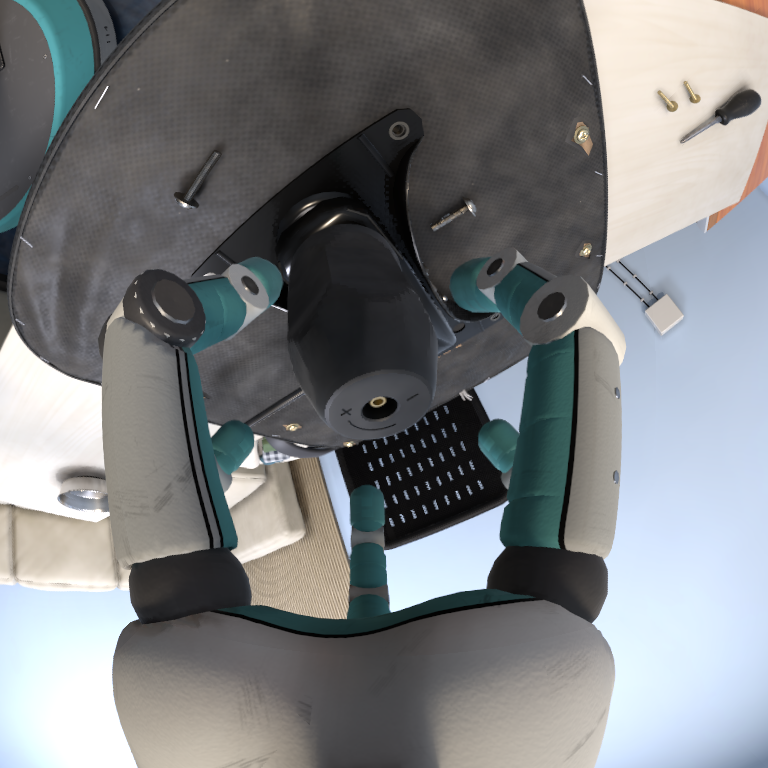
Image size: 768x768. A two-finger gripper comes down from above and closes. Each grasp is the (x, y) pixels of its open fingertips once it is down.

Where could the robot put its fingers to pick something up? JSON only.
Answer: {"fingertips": [[444, 201], [461, 218]]}

